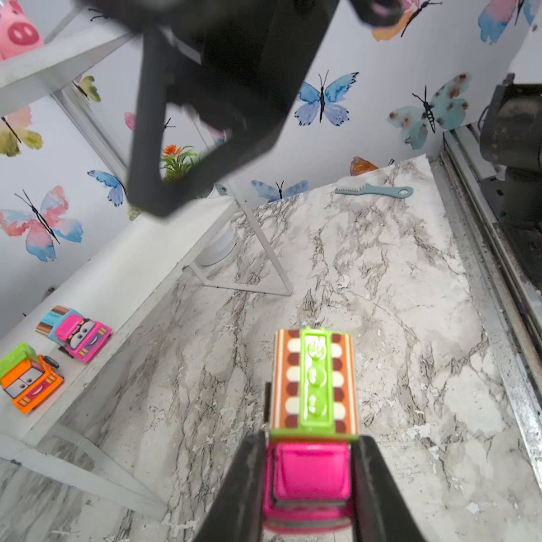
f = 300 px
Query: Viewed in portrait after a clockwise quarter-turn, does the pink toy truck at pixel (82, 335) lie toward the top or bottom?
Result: top
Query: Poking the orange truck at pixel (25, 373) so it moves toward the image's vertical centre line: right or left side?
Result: left
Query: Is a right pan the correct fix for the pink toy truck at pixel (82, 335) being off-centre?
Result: no
